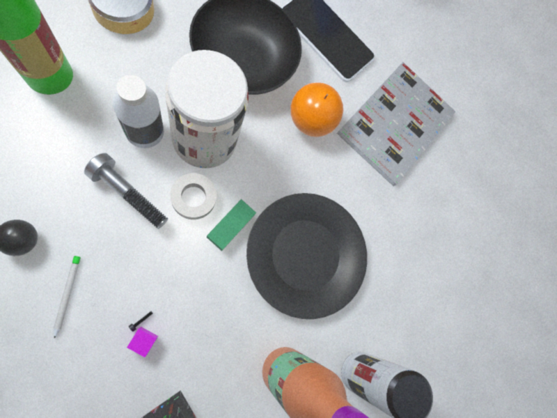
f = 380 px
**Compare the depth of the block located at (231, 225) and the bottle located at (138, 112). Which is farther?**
the block

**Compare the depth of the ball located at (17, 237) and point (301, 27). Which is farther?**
point (301, 27)

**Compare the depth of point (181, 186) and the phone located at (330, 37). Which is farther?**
the phone located at (330, 37)

